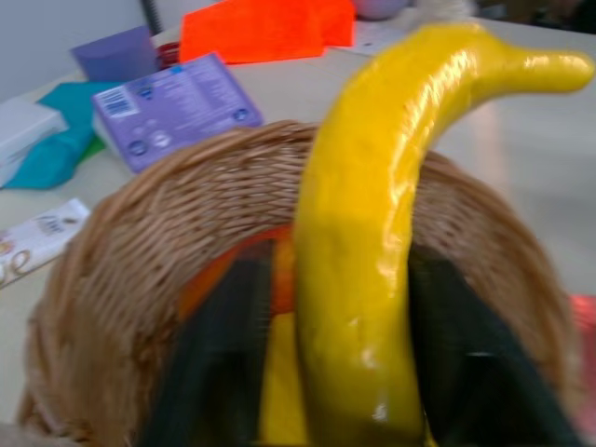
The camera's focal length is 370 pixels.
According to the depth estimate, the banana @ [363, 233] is 80 millimetres from the camera.
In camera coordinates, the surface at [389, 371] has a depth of 72 millimetres.
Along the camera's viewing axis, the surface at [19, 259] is 275 millimetres out.
